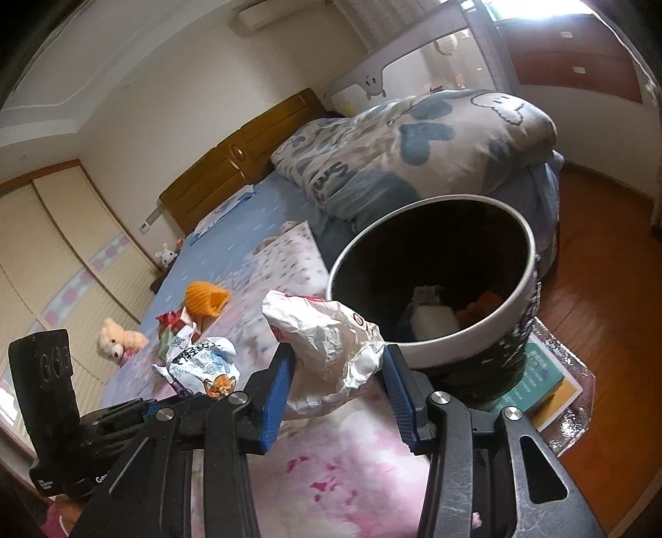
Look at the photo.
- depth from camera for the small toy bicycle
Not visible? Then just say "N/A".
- N/A
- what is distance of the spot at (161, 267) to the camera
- I'd estimate 230.3 cm.
